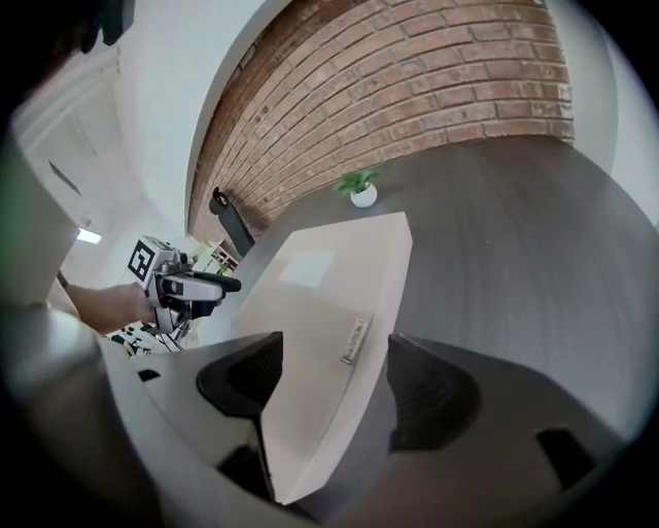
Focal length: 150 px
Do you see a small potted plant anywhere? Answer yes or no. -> Yes
